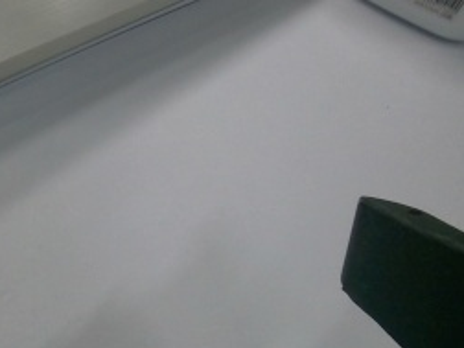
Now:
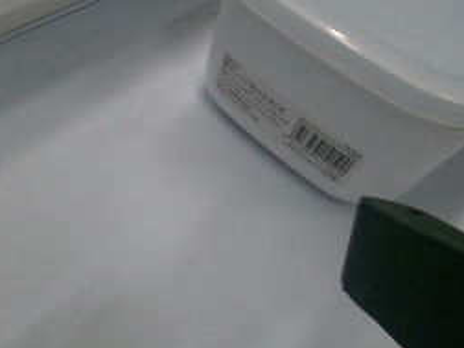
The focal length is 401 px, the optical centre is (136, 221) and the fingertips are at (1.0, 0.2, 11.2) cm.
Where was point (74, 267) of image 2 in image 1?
[100, 283]
